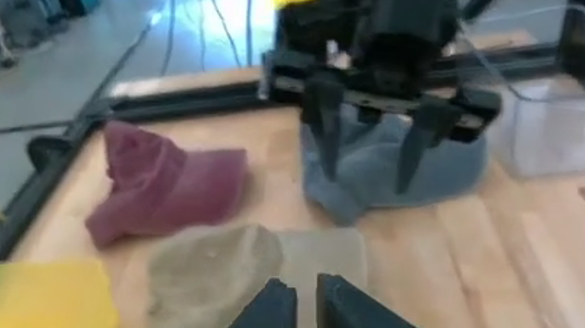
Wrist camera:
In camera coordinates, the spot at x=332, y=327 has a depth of 9 centimeters.
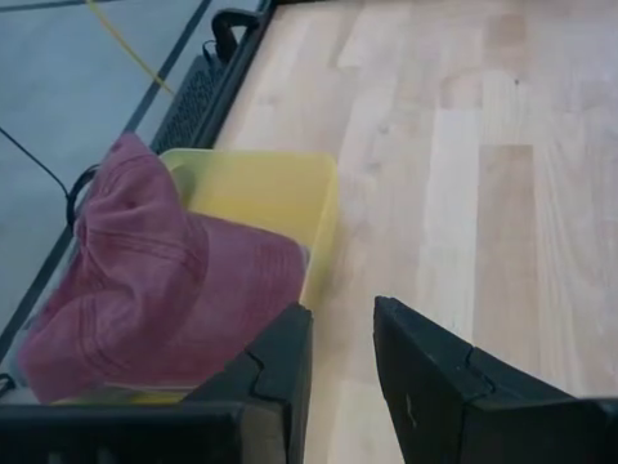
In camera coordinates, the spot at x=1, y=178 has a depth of 200 centimeters.
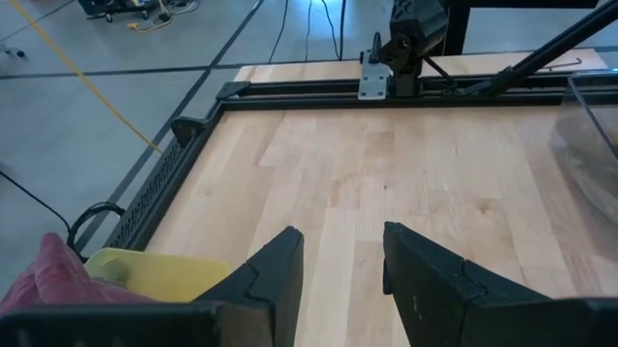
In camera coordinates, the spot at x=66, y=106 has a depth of 268 centimeters.
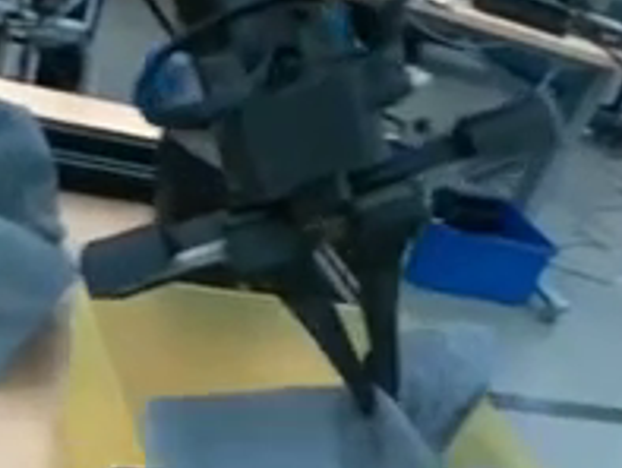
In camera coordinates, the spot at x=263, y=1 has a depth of 38 centimeters.
